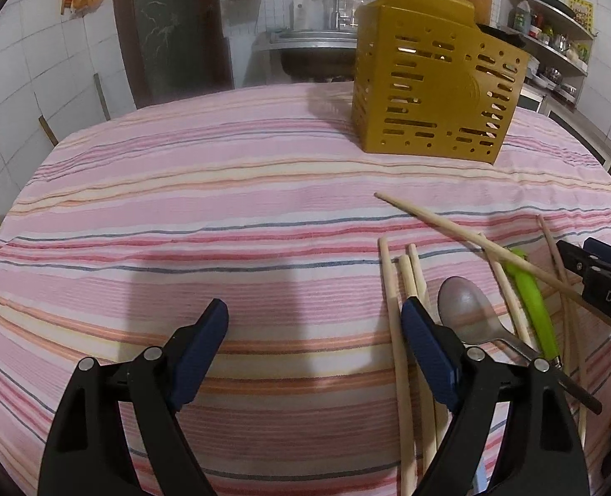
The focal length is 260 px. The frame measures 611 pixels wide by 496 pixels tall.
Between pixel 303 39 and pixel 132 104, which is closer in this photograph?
pixel 303 39

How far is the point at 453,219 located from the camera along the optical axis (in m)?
0.154

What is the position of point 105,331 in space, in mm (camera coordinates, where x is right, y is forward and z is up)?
(-115, 110, -50)

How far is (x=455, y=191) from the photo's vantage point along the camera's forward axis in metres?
0.172

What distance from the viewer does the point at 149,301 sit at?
124mm

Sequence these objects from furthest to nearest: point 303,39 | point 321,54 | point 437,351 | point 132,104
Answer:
1. point 132,104
2. point 321,54
3. point 303,39
4. point 437,351

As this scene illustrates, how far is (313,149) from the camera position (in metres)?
0.205

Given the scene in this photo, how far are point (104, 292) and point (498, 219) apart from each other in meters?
0.276

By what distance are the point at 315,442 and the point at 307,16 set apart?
1.479m

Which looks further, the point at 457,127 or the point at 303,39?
the point at 303,39

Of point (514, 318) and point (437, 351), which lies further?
point (514, 318)

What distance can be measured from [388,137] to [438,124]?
0.160 ft

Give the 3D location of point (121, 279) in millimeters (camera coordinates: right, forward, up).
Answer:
(-114, 130, -21)

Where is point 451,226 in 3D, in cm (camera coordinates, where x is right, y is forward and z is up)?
(9.4, 14.8, 1.3)

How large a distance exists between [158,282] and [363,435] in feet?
0.430

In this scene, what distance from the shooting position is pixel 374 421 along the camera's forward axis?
90mm

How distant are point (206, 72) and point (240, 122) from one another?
132.8cm

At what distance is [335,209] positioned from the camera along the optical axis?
6.42 inches

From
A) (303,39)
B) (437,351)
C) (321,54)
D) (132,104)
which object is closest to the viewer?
(437,351)

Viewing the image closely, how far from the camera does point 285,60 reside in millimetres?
785

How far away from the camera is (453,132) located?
187 millimetres

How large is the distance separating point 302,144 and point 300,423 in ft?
0.662

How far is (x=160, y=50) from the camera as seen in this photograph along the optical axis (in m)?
0.953
